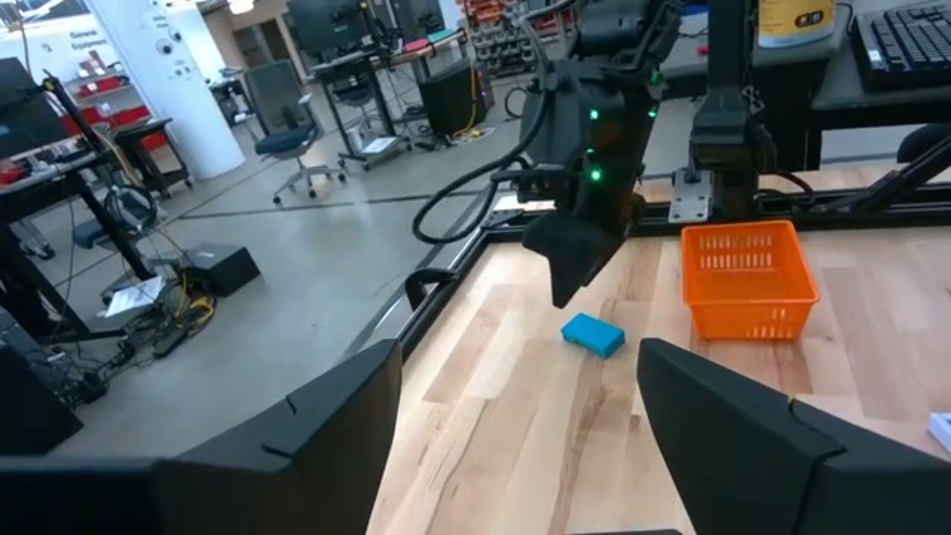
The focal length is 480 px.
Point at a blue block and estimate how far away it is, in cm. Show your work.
Pixel: (596, 335)
Opposite edges: (568, 322), (619, 346)
Size in the image = √((619 − 568)² + (346 − 322)²) = 56 px
Real size ≈ 6.4 cm
Distance from the camera = focal length × real size / size in the image = 480 × 6.4 / 56 = 54.9 cm
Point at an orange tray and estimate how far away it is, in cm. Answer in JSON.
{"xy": [764, 314], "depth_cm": 44.5}
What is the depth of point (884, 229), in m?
0.561
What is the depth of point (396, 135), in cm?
510.0
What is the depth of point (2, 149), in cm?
267.3
